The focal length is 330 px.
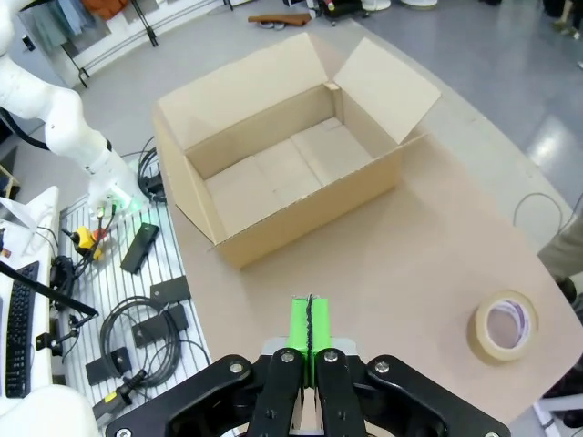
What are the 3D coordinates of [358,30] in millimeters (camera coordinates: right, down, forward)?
(575, -1725, 2498)

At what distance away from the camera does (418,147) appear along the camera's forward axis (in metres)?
0.654

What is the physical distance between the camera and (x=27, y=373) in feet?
2.087

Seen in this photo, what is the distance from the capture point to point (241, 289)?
579 millimetres

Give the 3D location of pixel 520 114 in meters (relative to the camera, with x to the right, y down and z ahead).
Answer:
(1.501, -0.745, 1.718)

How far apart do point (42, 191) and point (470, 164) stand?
11.168ft

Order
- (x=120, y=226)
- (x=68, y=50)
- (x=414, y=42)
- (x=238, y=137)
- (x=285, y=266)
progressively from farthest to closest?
(x=68, y=50) > (x=414, y=42) > (x=120, y=226) > (x=238, y=137) > (x=285, y=266)

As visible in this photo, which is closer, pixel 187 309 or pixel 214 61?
pixel 187 309

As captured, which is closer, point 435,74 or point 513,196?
point 513,196

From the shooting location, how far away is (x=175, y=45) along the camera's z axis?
120.34 inches

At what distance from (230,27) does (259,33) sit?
1.468ft

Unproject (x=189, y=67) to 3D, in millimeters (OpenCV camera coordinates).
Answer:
(-956, -1469, 2695)

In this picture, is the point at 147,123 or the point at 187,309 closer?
the point at 187,309

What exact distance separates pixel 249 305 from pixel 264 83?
0.439m

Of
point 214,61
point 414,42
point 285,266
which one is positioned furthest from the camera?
point 214,61

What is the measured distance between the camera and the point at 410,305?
19.77 inches

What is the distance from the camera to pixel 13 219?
77.9 cm

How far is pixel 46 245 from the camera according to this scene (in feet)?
2.875

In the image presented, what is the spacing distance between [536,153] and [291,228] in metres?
1.814

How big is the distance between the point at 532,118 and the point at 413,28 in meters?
1.361

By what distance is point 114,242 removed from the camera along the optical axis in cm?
89.3

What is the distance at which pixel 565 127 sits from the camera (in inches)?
63.03

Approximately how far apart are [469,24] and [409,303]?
310.0 centimetres
